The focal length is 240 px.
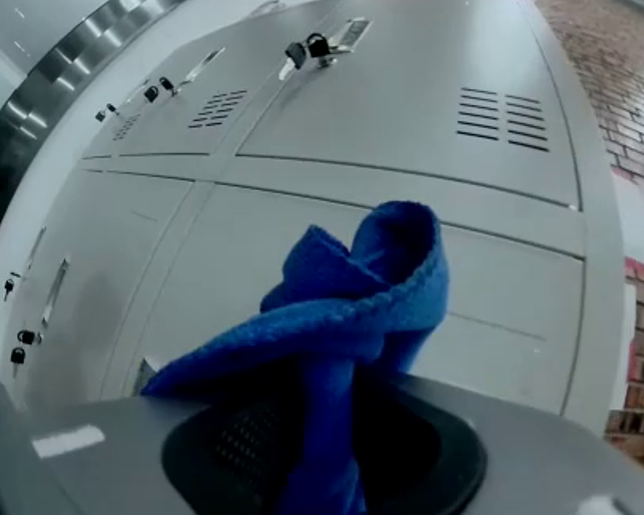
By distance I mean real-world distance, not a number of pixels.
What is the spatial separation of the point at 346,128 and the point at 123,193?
11.19 inches

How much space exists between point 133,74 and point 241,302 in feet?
2.785

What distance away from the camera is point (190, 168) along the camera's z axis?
21.5 centimetres

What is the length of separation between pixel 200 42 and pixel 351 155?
685 mm

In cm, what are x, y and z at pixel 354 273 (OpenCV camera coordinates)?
(1.0, 0.5, 7.0)

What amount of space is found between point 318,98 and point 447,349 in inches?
8.70

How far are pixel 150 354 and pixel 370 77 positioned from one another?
29.5 centimetres

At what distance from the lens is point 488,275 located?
4.13 inches

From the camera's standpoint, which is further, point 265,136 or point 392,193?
point 265,136

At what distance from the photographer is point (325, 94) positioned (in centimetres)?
19.4

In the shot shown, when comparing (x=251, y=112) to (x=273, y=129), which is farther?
(x=251, y=112)

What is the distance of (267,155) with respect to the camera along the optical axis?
18.4 centimetres

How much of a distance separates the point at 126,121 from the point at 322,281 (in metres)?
0.584

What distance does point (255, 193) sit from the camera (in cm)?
17.1

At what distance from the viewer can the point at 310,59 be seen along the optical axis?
23.2cm

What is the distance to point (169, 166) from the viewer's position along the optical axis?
0.231 m

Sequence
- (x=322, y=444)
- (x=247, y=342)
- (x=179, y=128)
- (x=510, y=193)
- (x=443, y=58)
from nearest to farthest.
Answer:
(x=247, y=342), (x=322, y=444), (x=510, y=193), (x=443, y=58), (x=179, y=128)

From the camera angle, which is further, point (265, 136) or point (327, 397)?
point (265, 136)

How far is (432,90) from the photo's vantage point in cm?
15.9

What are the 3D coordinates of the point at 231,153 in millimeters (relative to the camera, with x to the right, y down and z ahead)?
(-82, -93, 200)

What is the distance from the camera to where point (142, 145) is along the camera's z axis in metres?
0.287

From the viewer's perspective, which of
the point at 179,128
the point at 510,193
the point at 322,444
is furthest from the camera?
the point at 179,128

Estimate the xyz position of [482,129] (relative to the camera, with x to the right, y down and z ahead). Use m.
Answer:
(0.110, -0.087, 0.133)
